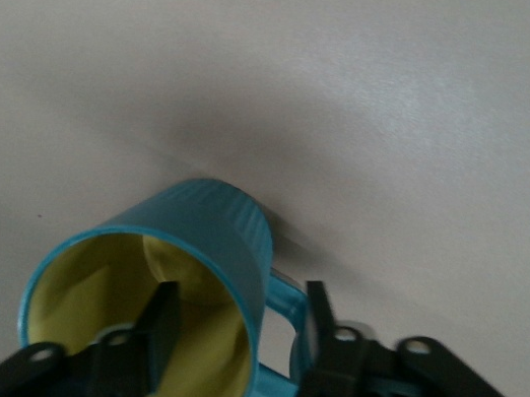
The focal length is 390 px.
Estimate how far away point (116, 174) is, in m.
0.216
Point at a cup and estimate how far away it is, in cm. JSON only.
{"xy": [200, 236], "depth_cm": 13.6}
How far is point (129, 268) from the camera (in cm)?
19.5
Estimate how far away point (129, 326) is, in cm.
12.8
